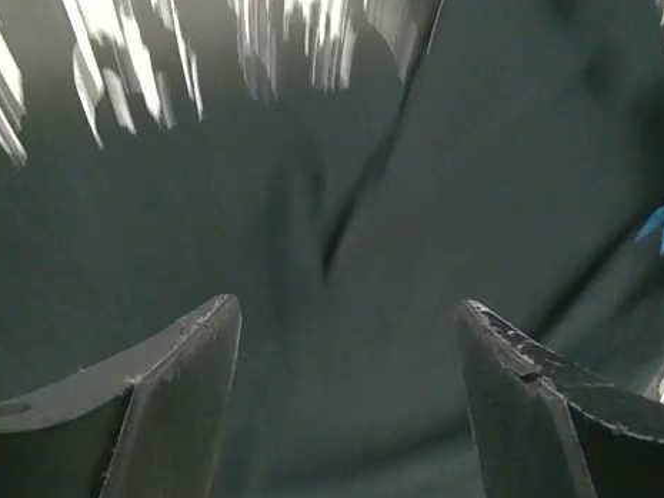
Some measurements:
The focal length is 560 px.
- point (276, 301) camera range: 32.9 centimeters
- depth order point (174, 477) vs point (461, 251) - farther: point (461, 251)
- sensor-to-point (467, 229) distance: 36.6 centimeters
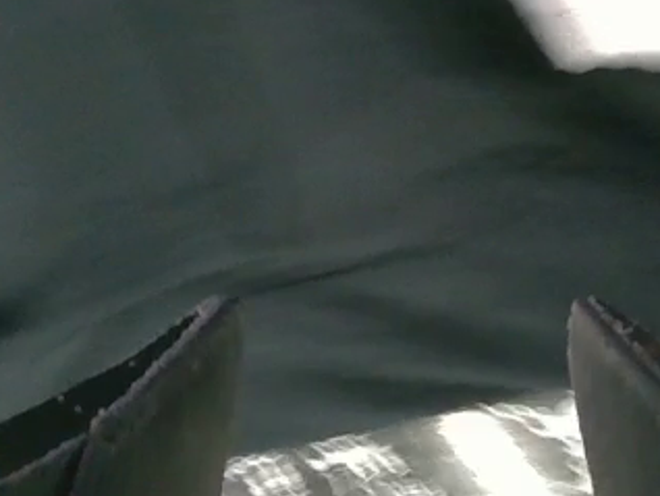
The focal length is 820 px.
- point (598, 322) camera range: 12.2 centimeters
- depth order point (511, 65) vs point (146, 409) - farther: point (511, 65)
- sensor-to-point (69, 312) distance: 34.6 centimeters
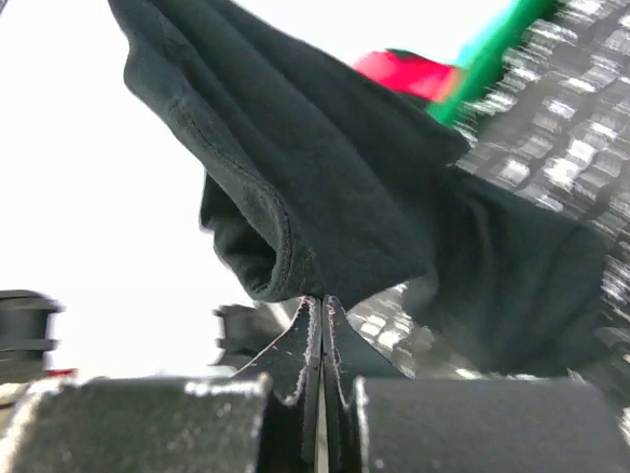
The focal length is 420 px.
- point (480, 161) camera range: 60.3 centimeters
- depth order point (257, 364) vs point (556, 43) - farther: point (556, 43)
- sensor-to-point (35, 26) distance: 58.9 centimeters
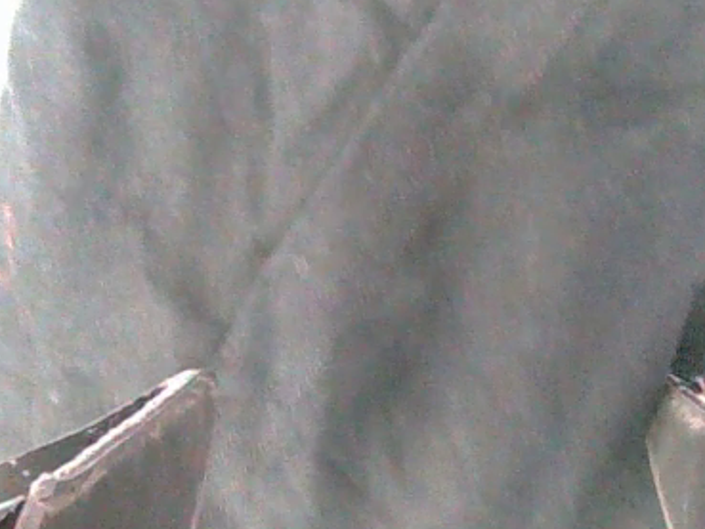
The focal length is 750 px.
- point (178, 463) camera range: 13.1 centimeters
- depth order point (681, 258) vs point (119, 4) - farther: point (119, 4)
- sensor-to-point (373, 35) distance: 14.6 centimeters
